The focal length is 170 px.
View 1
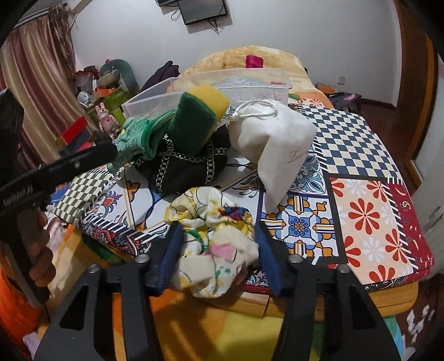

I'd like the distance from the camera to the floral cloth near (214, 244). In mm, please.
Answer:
95 mm.
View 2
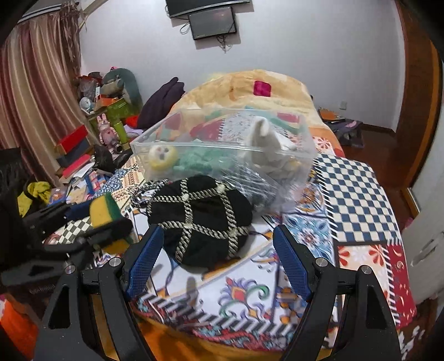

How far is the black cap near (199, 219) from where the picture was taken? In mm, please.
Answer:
177 mm.
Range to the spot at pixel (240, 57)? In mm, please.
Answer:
1226 mm.
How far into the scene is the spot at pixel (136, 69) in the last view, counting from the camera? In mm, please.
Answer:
1386 mm.
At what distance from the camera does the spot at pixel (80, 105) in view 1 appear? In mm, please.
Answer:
1314 mm.
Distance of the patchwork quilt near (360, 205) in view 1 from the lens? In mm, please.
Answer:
121 mm.
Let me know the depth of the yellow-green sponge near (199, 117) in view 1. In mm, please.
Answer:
119 mm.
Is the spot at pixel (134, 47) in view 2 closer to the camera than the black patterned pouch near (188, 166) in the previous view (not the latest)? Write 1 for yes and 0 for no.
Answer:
0
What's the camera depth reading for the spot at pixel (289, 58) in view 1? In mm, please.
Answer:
639 mm.
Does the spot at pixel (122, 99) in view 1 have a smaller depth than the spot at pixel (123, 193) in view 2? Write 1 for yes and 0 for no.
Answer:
0
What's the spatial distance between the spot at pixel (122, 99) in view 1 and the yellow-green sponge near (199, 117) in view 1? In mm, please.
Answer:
1832 mm.
